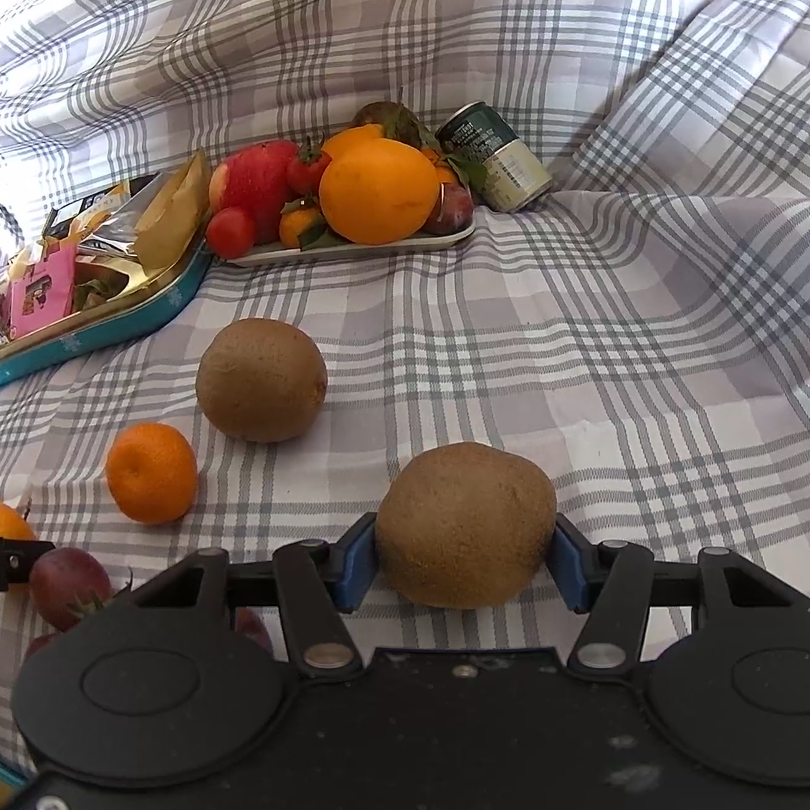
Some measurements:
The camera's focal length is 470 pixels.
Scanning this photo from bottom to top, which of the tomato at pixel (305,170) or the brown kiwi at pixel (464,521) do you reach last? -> the tomato
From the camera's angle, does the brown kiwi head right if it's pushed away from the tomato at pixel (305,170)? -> yes
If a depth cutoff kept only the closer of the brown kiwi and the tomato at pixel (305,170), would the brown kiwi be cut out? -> no
